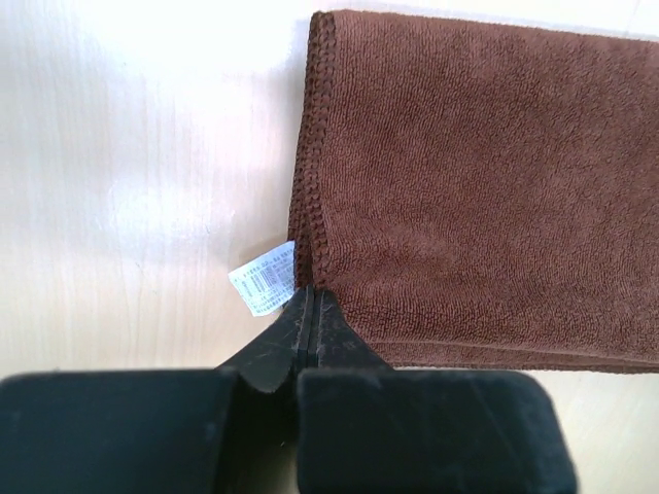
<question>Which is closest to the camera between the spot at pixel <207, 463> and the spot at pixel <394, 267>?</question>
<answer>the spot at pixel <207, 463></answer>
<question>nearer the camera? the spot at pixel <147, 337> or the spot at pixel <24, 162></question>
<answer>the spot at pixel <24, 162></answer>
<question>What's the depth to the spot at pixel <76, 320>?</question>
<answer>19.2 cm</answer>
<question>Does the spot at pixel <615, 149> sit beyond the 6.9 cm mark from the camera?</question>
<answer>yes</answer>
